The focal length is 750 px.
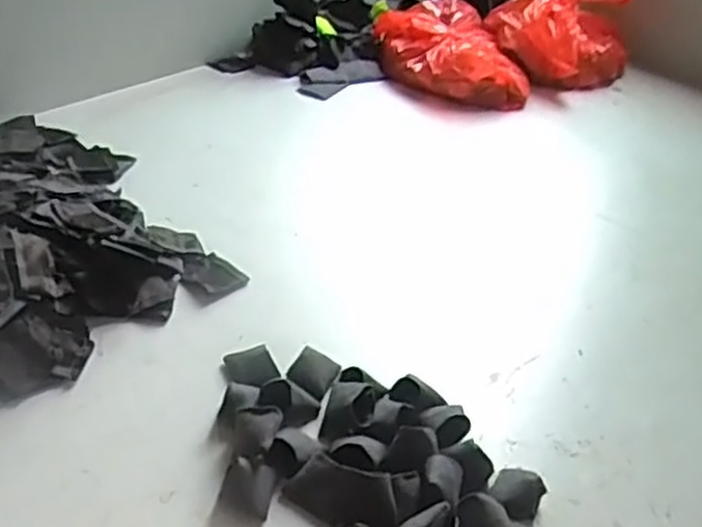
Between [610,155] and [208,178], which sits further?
[610,155]

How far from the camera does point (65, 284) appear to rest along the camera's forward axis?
0.632 metres

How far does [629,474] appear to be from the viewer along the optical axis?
0.571 metres

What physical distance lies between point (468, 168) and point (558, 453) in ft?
1.515

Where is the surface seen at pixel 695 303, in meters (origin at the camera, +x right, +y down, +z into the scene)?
(0.341, 0.040, 0.743)

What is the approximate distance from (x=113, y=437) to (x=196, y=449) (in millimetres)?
62

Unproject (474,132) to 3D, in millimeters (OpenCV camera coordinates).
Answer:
(169, -180, 1027)

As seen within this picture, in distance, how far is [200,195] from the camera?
827 mm

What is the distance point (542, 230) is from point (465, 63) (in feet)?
1.166

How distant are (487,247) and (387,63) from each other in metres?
0.457

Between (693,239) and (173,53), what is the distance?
28.73 inches

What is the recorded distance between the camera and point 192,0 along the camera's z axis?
3.461 ft

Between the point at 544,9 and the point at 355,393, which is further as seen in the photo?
the point at 544,9

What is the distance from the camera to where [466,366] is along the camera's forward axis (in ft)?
2.100

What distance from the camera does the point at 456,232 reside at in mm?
803

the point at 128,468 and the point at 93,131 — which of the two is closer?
the point at 128,468

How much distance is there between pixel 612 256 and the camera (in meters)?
0.797

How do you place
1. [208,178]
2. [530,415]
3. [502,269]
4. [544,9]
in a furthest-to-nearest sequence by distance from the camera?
1. [544,9]
2. [208,178]
3. [502,269]
4. [530,415]

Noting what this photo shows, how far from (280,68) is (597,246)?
0.544m

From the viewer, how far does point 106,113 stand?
3.061ft

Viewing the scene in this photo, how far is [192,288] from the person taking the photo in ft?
2.234

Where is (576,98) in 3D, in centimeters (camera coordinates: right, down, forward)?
(35.3, -25.9, 117.7)

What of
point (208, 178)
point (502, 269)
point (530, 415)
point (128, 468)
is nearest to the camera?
point (128, 468)
